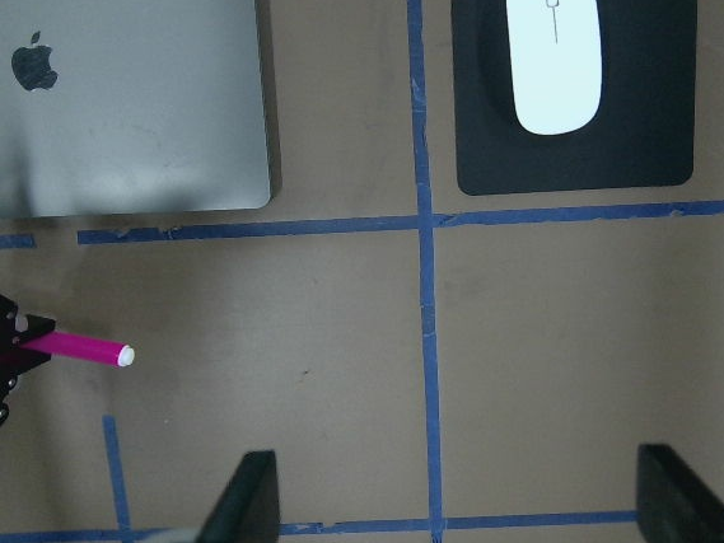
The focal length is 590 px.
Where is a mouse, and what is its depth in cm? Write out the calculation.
Location: (554, 46)
Edge pixels: (509, 48), (599, 41)
Apparent size = √((599 - 509)² + (48 - 41)²) = 90 px
True size ≈ 5.8 cm
Depth = focal length · true size / apparent size = 590 · 5.8 / 90 = 38.0 cm
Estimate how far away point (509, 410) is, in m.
0.45
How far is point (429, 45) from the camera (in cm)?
40.0
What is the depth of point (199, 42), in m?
0.39
